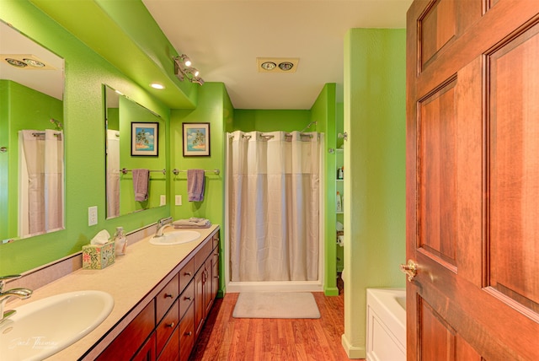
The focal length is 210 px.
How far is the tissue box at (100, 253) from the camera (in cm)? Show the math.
Endpoints: (81, 255), (115, 255)
Real size ≈ 19.3 cm
Size in the image = 115 − 81 = 34 px
Depth = focal length × real size / size in the image = 210 × 19.3 / 34 = 119.2 cm
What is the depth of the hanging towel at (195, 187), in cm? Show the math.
Endpoints: (196, 169), (196, 201)
Real size ≈ 36.7 cm
Size in the image = 201 − 169 = 32 px
Depth = focal length × real size / size in the image = 210 × 36.7 / 32 = 240.8 cm
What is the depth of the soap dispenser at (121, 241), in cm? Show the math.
Endpoints: (119, 226), (121, 255)
Real size ≈ 19.7 cm
Size in the image = √((121 − 119)² + (255 − 226)²) = 29 px
Depth = focal length × real size / size in the image = 210 × 19.7 / 29 = 142.7 cm
